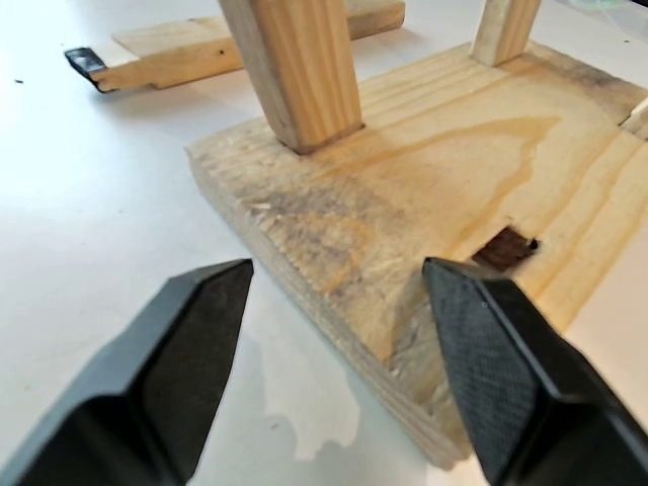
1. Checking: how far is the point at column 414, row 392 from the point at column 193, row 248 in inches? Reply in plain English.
~4.6 inches
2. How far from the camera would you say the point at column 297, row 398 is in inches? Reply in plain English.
4.3 inches.
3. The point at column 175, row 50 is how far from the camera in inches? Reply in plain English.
Somewhere near 8.6 inches.
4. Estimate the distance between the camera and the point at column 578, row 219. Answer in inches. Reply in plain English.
Roughly 4.9 inches from the viewpoint.
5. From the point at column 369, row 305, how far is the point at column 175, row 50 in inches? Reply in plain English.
Close to 9.3 inches.
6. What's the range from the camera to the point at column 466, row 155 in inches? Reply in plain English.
The depth is 5.6 inches.
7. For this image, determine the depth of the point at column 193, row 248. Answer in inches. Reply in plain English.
About 5.8 inches from the camera.
